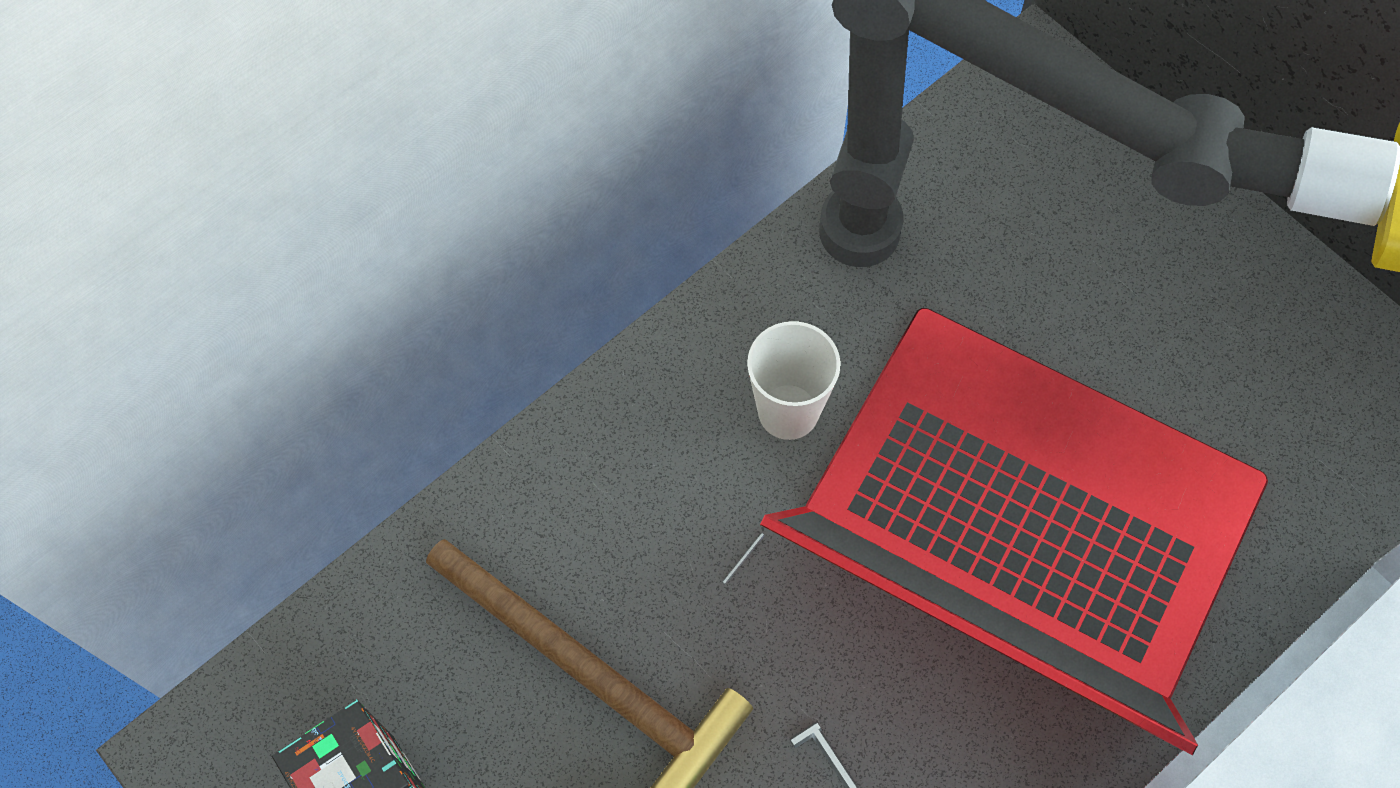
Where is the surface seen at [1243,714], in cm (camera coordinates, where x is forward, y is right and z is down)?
(121.2, 42.7, 25.2)

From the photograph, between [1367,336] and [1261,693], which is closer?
[1261,693]

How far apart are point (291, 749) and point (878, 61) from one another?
25.49 inches

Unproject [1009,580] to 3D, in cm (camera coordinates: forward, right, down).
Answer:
(125.4, 25.2, 15.2)

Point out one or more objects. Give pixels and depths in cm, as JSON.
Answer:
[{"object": "hammer", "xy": [600, 675], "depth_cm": 121.4}]

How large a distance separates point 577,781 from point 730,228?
961 millimetres

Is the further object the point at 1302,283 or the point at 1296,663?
the point at 1302,283

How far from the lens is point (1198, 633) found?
1.237 meters

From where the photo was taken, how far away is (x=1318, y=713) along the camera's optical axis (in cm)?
93.3

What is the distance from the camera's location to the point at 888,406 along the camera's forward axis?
4.322 ft

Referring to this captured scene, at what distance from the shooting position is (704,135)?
1750 millimetres

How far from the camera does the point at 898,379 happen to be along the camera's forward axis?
132.7cm

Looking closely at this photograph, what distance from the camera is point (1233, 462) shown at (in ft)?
4.245

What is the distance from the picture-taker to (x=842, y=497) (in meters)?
1.285

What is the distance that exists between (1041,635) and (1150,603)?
10.9 cm

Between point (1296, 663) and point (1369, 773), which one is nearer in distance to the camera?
point (1369, 773)

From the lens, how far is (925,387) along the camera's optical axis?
132.4 cm

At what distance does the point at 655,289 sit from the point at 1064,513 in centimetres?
81.9
